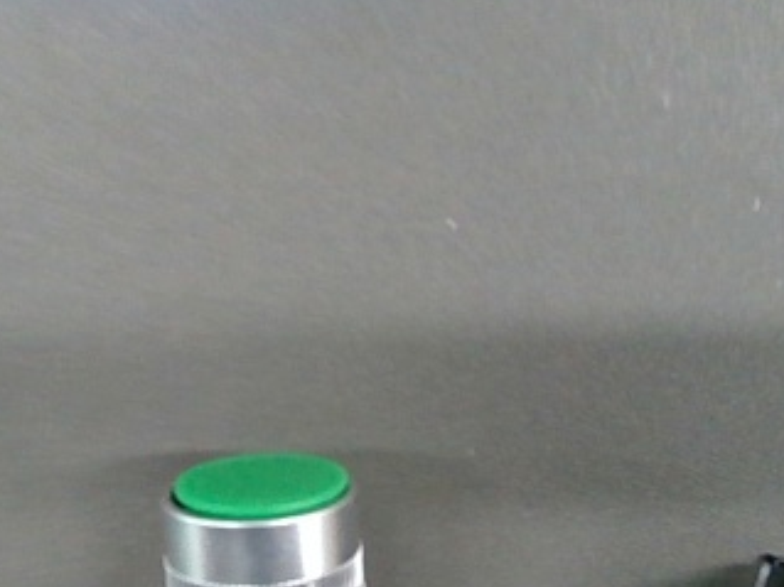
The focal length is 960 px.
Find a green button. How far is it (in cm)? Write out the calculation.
Pixel: (242, 485)
Edge pixels: (173, 491), (349, 482)
Apparent size = √((349 - 173)² + (491 - 482)²) = 176 px
Actual size ≈ 2.5 cm
Distance = focal length × actual size / apparent size = 960 × 2.5 / 176 = 13.6 cm
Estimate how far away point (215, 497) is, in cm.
12.9
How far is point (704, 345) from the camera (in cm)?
16.1
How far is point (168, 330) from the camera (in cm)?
15.7
